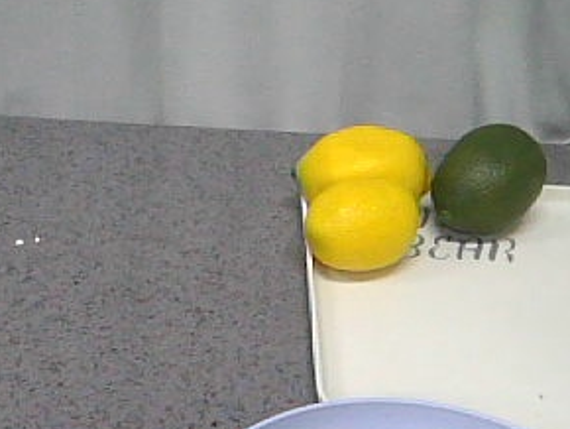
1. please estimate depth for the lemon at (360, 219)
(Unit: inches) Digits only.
22.8
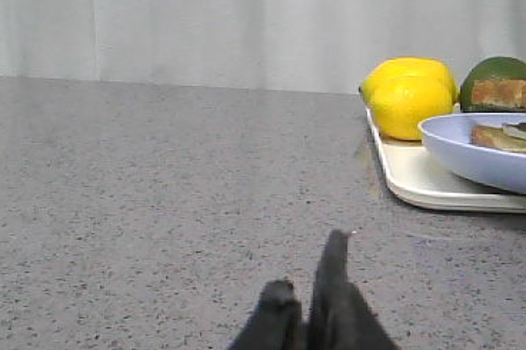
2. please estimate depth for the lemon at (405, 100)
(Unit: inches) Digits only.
22.9
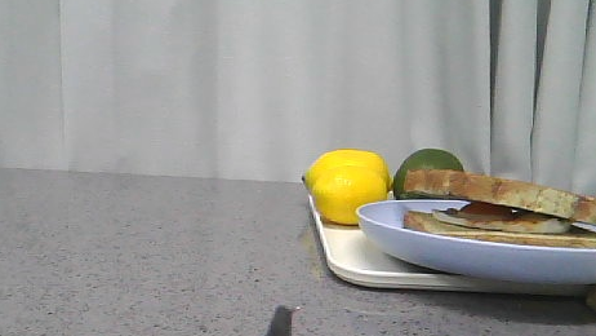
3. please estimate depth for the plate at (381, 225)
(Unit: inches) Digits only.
17.7
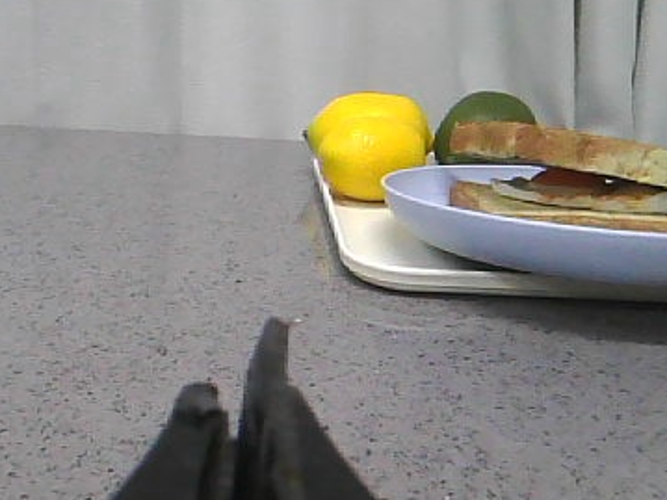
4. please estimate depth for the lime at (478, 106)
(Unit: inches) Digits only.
25.2
